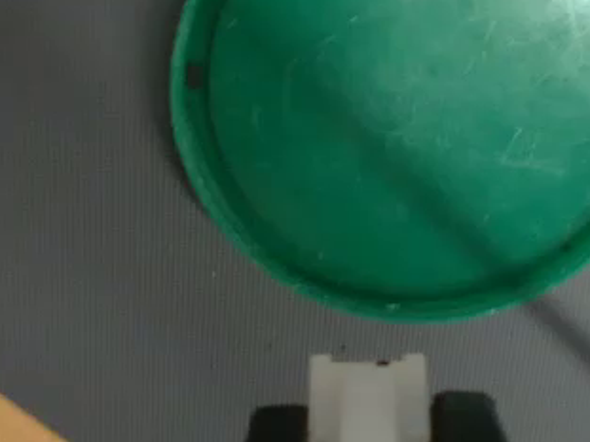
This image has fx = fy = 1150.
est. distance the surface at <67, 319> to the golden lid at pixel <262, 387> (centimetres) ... No golden lid in this image.
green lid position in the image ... <429, 71>
